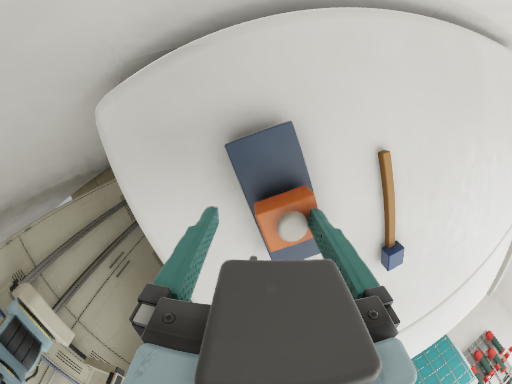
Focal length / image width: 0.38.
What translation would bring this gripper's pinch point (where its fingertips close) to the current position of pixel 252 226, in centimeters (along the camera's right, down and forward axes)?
(-1.1, 2.3, 7.7)

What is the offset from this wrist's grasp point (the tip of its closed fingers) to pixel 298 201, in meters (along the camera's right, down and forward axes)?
(0.029, -0.013, -0.005)

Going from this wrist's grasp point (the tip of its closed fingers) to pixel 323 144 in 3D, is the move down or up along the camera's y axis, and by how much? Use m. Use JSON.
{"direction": "up", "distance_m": 0.077}

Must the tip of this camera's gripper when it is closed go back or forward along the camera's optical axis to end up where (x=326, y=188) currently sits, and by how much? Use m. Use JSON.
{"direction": "forward", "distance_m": 0.064}

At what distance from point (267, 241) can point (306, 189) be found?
0.060 m

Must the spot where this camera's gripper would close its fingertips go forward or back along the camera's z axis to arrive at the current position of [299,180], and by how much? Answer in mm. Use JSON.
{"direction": "forward", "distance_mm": 25}

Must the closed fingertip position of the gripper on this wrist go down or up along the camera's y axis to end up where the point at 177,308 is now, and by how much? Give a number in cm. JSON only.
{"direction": "down", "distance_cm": 1.7}

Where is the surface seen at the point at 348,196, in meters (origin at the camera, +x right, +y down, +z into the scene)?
(0.122, 0.006, 0.235)

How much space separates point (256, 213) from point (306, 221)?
4.4cm

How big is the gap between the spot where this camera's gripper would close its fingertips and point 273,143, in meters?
0.070

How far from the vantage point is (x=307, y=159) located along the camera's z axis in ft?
0.718

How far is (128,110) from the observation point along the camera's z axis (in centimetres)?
19.2

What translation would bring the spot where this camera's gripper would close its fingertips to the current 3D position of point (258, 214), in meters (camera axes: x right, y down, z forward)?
(-0.005, -0.002, -0.002)

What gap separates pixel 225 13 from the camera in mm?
203

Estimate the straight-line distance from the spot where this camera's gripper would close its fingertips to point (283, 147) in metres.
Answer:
0.069

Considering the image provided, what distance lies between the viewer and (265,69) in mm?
185

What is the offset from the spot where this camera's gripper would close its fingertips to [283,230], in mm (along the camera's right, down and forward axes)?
(16, 11, -6)

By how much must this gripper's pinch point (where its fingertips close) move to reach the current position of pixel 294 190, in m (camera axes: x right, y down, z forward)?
(0.030, -0.023, 0.015)

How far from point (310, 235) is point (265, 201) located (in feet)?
0.176

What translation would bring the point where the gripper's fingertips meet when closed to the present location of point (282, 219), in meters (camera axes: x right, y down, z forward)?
(0.015, 0.002, -0.007)
